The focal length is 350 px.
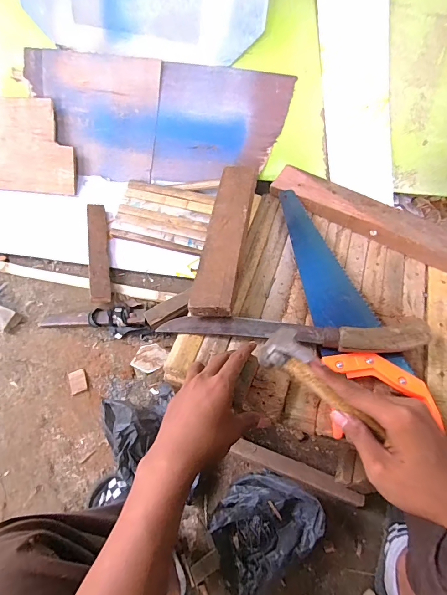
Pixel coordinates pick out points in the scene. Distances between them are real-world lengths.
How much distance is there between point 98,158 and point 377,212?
101.1 centimetres

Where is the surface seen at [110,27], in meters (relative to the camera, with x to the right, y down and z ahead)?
(-0.350, -0.835, 1.069)

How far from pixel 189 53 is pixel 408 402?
1178 mm

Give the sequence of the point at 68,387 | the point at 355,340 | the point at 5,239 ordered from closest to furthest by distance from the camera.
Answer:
the point at 355,340 → the point at 68,387 → the point at 5,239

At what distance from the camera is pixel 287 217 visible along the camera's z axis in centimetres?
58.4

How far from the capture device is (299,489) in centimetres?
67.5

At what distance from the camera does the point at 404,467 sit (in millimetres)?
281

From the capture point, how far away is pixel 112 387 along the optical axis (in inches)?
35.92

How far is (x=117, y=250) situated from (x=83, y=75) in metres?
0.603

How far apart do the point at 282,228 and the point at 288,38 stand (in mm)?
770

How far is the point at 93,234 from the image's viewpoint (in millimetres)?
1085

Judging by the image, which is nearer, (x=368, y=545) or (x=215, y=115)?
(x=368, y=545)

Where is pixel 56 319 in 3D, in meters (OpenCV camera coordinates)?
(-0.481, 0.062, 0.997)

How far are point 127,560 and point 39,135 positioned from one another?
52.29 inches

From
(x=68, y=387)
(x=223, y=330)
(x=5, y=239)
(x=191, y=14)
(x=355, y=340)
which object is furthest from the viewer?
(x=5, y=239)

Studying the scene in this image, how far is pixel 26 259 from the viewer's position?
1158 mm

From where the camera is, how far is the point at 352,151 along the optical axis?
3.608 feet

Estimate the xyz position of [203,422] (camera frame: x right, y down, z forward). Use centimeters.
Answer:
(-2.0, 12.3, 34.0)

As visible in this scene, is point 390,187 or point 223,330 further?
point 390,187

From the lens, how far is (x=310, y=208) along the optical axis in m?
0.617

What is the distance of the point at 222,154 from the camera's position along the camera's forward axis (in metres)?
1.094

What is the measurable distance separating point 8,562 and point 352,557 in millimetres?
674

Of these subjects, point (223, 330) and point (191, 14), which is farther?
point (191, 14)
